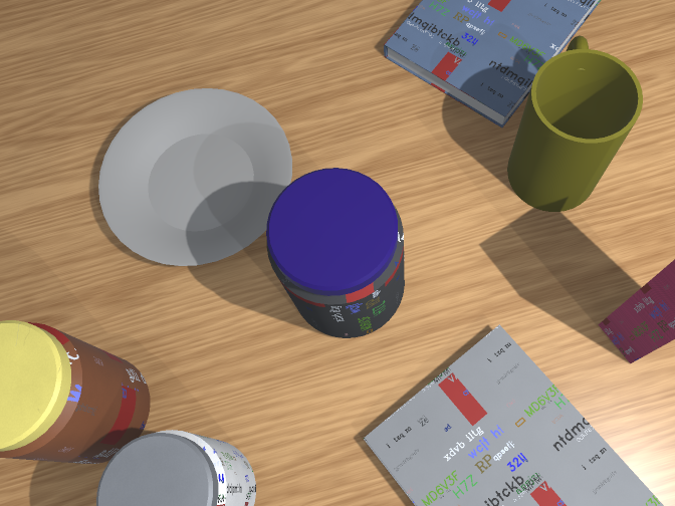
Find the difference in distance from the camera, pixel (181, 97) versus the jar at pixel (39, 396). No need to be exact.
Around 0.19 m
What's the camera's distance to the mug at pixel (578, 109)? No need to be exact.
Around 0.49 m
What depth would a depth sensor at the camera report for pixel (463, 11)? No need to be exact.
Around 0.56 m
